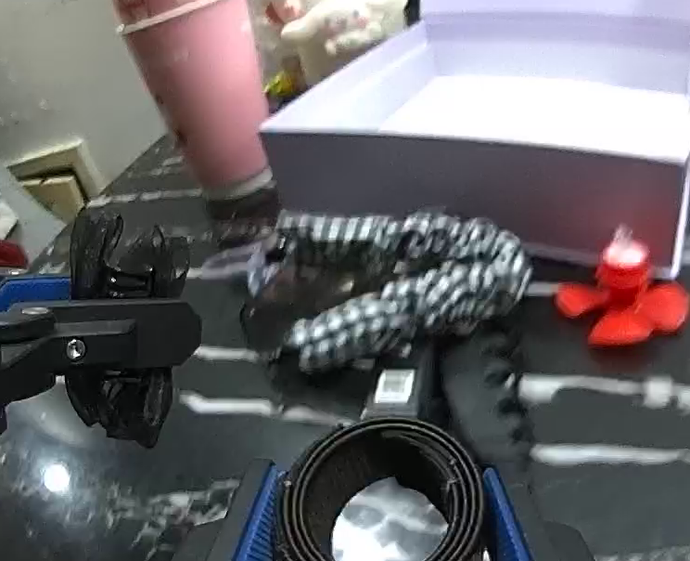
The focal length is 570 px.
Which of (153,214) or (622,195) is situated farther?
(153,214)

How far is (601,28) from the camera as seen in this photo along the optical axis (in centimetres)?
36.4

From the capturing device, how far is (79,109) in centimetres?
92.7

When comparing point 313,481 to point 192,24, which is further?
point 192,24

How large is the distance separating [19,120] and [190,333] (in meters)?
1.10

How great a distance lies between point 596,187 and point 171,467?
20.9cm

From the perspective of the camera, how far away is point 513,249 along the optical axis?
20.7 cm

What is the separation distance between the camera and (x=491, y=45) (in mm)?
422

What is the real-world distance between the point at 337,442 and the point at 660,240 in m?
0.18

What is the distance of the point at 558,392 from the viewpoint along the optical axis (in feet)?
0.64

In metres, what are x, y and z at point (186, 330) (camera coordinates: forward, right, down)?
(0.154, -0.044, 0.013)

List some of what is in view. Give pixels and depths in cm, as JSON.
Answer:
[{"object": "open lilac cardboard box", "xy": [489, 155], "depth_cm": 24.2}, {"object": "coiled black belt", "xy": [382, 531], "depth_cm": 17.0}, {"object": "glittery black hair clip", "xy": [122, 267], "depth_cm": 15.7}]

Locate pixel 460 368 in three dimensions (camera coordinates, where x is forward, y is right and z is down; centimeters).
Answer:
(19.3, 4.0, 3.0)

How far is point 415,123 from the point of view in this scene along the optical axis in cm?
40.4

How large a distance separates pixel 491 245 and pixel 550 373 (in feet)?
0.17

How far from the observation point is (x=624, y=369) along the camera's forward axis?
19.5cm

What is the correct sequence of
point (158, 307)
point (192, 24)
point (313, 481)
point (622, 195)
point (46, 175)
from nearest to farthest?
point (313, 481)
point (158, 307)
point (622, 195)
point (192, 24)
point (46, 175)

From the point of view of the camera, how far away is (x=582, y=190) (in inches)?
8.91
